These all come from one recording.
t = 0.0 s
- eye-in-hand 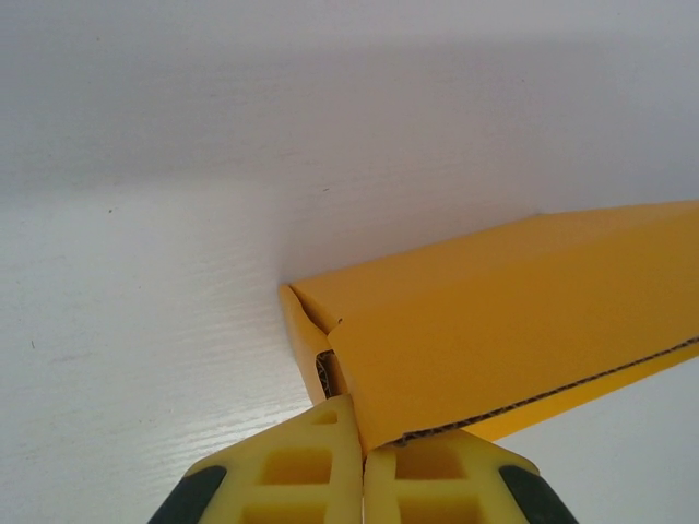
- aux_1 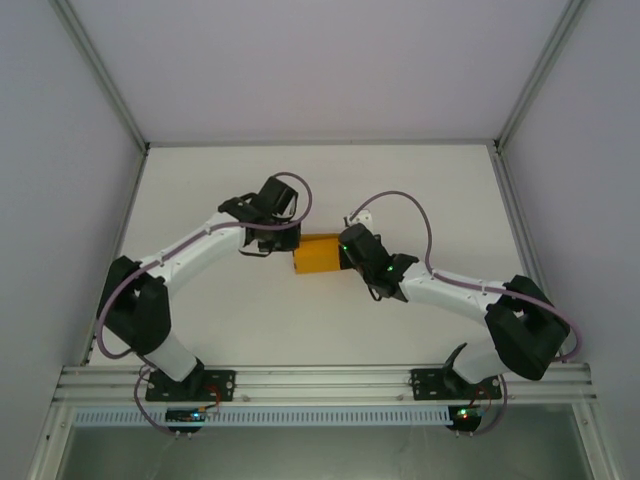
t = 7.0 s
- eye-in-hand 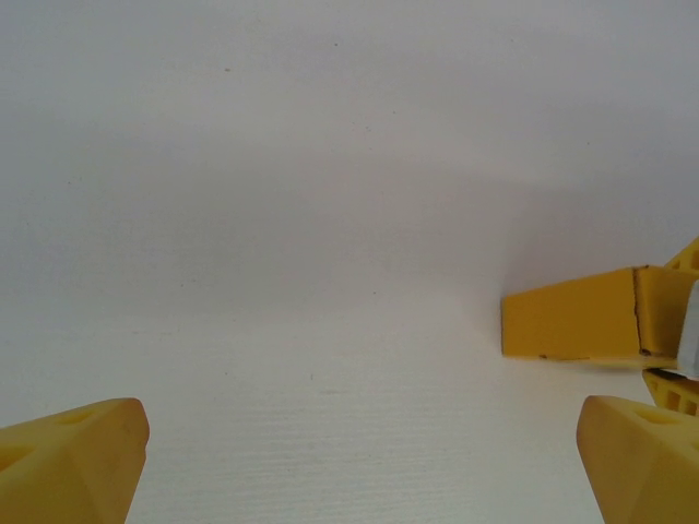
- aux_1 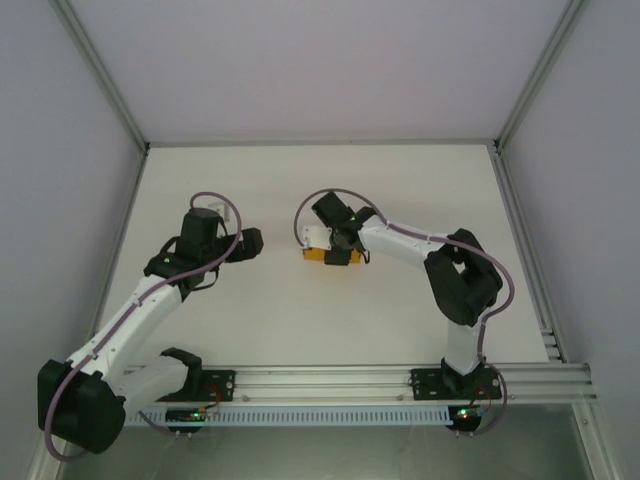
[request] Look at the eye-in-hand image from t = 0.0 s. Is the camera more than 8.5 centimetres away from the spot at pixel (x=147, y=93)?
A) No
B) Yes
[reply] B
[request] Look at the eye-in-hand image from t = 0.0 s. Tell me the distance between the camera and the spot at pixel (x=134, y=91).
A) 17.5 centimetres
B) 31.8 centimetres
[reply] A
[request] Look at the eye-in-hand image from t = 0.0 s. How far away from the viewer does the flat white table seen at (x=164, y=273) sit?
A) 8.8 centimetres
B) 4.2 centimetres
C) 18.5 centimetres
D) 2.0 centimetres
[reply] C
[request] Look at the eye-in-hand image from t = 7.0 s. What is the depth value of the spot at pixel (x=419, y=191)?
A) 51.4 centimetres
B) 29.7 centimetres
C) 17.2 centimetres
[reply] B
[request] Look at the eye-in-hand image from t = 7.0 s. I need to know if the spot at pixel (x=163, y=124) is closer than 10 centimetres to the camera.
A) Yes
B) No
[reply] B
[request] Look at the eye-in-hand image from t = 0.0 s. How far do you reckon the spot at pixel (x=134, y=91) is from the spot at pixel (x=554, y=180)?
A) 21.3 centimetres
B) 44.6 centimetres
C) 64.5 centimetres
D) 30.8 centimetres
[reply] A
